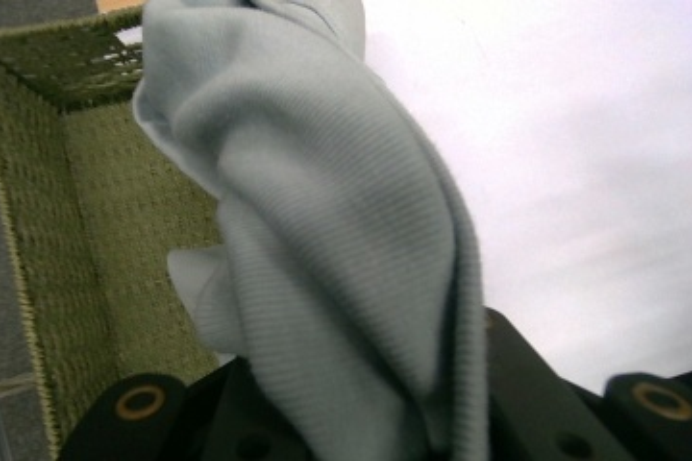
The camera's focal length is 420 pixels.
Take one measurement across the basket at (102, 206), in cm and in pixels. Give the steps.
True size ≈ 16.1 cm
Opposite edges: (8, 243), (209, 199)
Size in the image = sqrt((209 - 8)^2 + (243 - 199)^2) = 206 px
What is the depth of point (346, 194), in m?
0.066
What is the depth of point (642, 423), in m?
0.058
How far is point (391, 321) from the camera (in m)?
0.063
